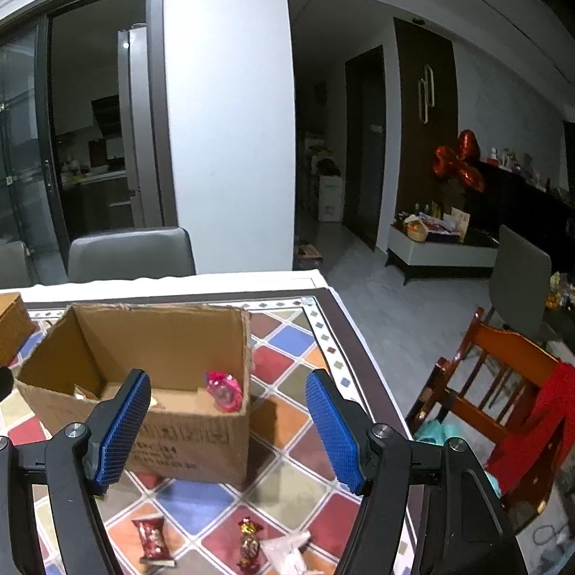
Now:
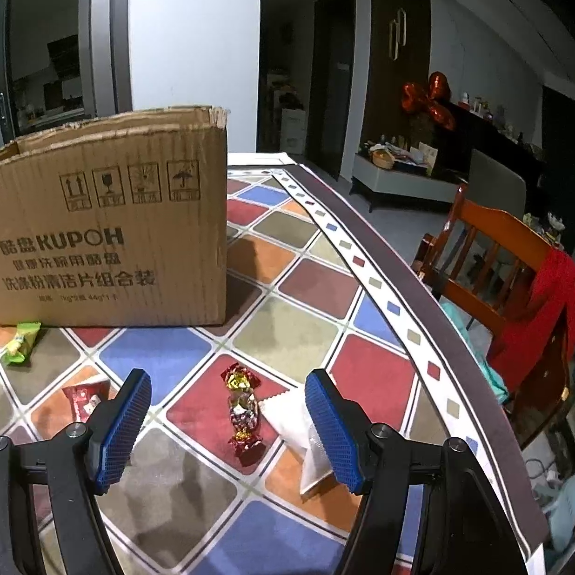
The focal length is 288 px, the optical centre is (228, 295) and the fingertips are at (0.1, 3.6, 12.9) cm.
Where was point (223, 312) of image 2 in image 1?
[244, 474]
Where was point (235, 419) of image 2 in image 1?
[242, 551]
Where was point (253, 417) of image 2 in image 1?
[253, 551]
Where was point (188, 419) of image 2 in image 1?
[214, 546]
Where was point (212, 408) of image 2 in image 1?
[230, 541]
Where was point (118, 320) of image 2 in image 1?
[169, 475]
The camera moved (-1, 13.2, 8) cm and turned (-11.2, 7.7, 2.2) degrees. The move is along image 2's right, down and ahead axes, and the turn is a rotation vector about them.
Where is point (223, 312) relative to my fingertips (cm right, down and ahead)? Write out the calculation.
Match in image 1: (244, 474)
Lens distortion: too large to triangulate
Depth by eye ≈ 21.9 cm
Right of the camera = (x − centre x) × depth / focal length = (223 − 228) × 21.9 / 288 = -0.4 cm
Down from the camera = (y − centre y) × depth / focal length = (312 − 295) × 21.9 / 288 = 1.3 cm
From the fingertips = (right, down, depth) − fingertips = (-0.4, 1.3, 21.9) − (0.1, 3.6, 12.9) = (-0.5, -2.3, 9.0) cm
Between the fingers? no
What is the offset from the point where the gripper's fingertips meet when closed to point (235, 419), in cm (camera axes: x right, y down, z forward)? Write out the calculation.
Match in image 1: (242, 551)
Lens distortion: too large to triangulate
Depth by eye ≈ 15.8 cm
Right of the camera ≈ 0.4 cm
Down from the camera ≈ 7.3 cm
From the fingertips = (right, down, depth) − fingertips = (0.4, 7.3, 15.8) − (0.1, 3.6, 12.9) = (0.3, 3.7, 2.9) cm
Between the fingers? no
